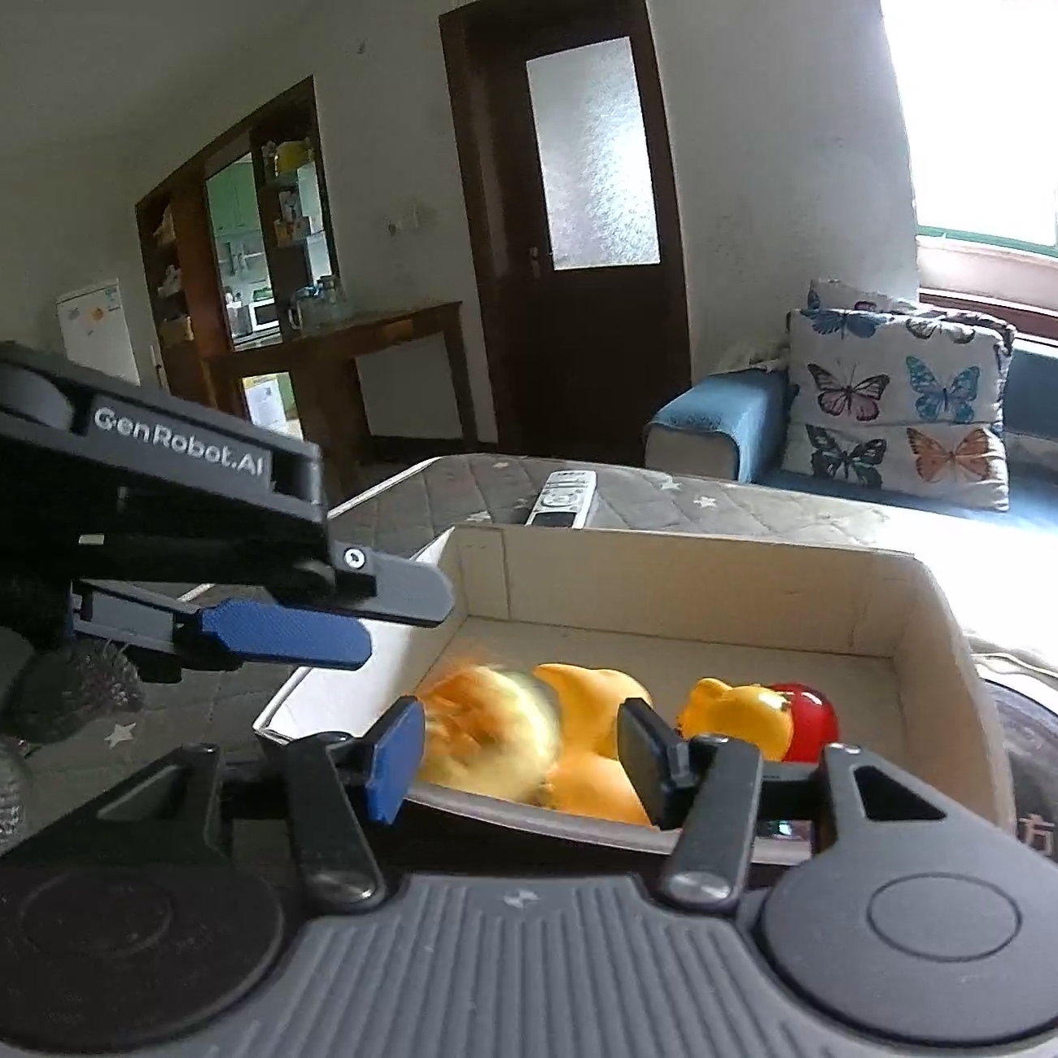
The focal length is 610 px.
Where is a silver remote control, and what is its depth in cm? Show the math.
Position in the image: (561, 497)
Edges: (537, 497), (593, 499)
Size in the image = √((593 − 537)² + (499 − 497)²) = 56 px
Real size ≈ 5.3 cm
Distance from the camera = focal length × real size ÷ size in the image = 610 × 5.3 ÷ 56 = 57.7 cm
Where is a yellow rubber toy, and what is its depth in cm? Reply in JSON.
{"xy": [740, 717], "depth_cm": 23.1}
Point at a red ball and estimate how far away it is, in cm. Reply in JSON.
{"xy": [813, 721], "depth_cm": 24.2}
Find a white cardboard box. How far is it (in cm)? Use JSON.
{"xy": [683, 544], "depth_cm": 34.0}
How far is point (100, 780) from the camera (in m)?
0.312
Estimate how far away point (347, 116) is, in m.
2.192
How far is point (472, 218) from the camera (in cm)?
220.9
